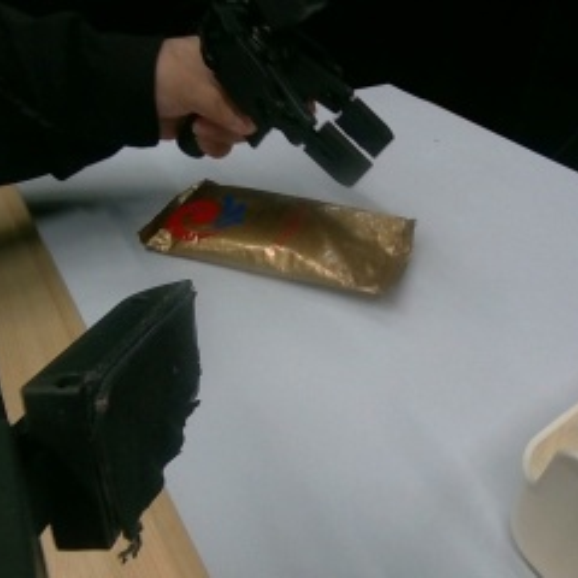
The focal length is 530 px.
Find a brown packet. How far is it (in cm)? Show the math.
Location: (263, 232)
Edges: (161, 211), (405, 260)
Size in the image = sqrt((405 - 161)^2 + (260 - 211)^2) = 249 px
Actual size ≈ 19.8 cm
Depth = focal length * actual size / size in the image = 530 * 19.8 / 249 = 42.1 cm
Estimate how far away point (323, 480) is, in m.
0.26
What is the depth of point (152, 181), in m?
0.49
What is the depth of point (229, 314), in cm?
35.0
